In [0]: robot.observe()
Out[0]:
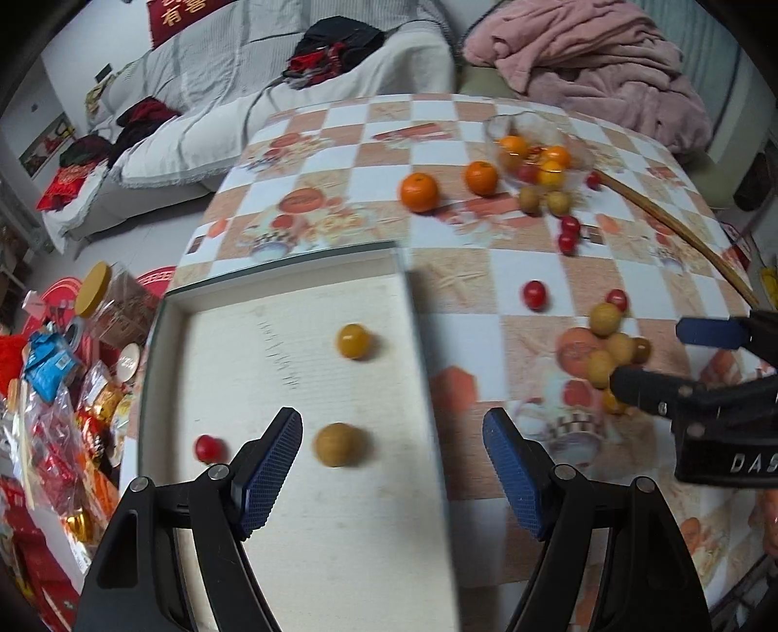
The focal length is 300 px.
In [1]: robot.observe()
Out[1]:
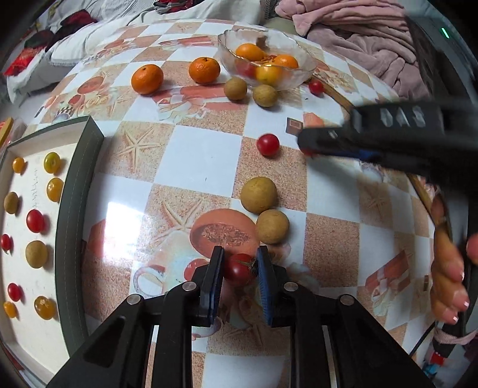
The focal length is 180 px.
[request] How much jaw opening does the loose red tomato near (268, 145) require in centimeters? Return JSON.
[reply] {"answer_cm": 2}
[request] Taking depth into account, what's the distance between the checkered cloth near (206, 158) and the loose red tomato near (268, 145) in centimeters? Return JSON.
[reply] {"answer_cm": 5}
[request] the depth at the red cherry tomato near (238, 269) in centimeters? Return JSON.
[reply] {"answer_cm": 11}
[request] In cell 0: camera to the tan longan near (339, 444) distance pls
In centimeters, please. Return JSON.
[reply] {"answer_cm": 16}
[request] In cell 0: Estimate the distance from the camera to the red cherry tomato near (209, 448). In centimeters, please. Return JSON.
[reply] {"answer_cm": 17}
